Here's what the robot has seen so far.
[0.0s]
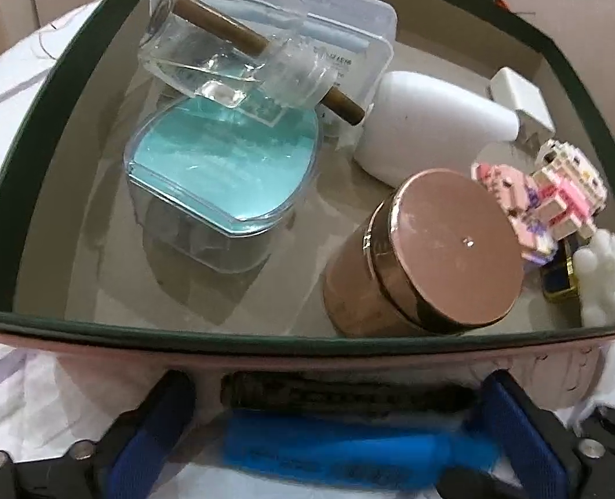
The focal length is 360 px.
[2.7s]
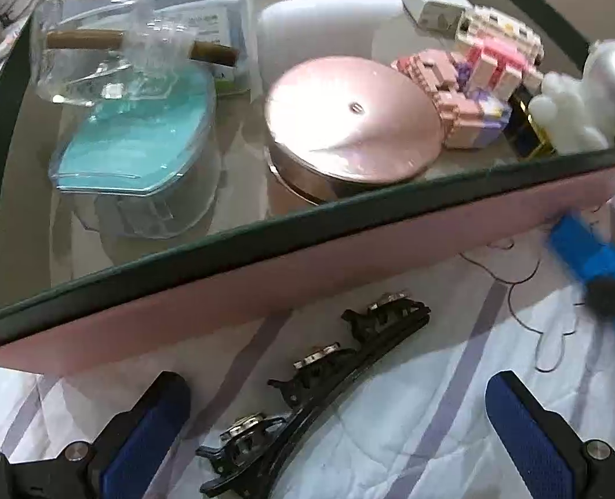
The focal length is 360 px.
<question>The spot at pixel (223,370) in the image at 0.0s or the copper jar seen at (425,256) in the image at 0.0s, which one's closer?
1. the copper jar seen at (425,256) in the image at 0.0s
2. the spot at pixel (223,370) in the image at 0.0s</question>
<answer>1</answer>
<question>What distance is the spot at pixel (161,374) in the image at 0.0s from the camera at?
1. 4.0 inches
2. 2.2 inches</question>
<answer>1</answer>
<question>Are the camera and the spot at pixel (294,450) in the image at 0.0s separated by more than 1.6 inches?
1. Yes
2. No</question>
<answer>1</answer>
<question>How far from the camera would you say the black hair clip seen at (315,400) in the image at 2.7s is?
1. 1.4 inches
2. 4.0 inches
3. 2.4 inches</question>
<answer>2</answer>
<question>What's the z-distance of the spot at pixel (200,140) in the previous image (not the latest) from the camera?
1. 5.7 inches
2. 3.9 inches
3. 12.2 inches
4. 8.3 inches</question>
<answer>2</answer>
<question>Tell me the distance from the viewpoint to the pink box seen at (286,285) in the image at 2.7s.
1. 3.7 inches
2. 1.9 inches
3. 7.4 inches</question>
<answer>1</answer>
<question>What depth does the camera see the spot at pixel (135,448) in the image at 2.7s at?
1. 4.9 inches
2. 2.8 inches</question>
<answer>2</answer>
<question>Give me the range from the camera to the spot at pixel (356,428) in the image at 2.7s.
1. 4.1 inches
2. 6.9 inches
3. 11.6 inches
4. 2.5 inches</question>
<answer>1</answer>
